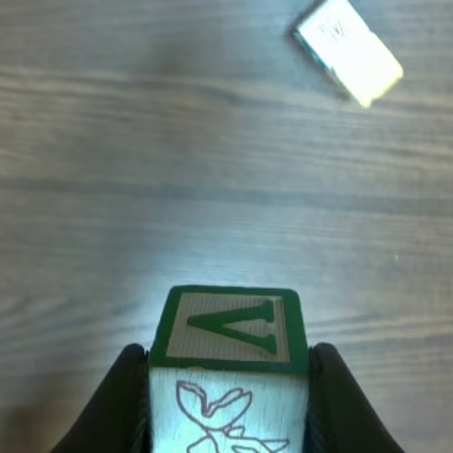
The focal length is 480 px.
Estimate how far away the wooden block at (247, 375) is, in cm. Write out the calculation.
Actual size ≈ 2.6 cm
Opposite edges: (150, 375), (306, 375)
Size in pixels = 306 - 150 = 156 px
Depth = focal length * actual size / size in pixels = 480 * 2.6 / 156 = 8.0 cm
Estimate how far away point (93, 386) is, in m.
0.38
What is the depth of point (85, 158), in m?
0.32
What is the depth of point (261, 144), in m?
0.32
